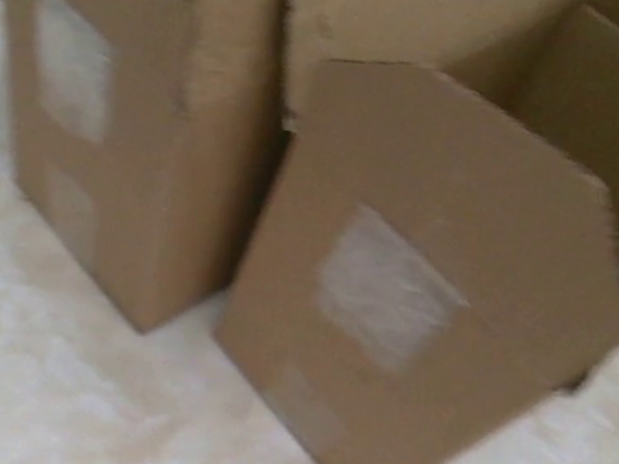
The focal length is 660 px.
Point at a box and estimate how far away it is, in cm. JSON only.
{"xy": [459, 247], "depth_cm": 21.3}
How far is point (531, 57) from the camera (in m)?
0.382
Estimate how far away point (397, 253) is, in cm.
23.7
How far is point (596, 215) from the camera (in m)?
0.172
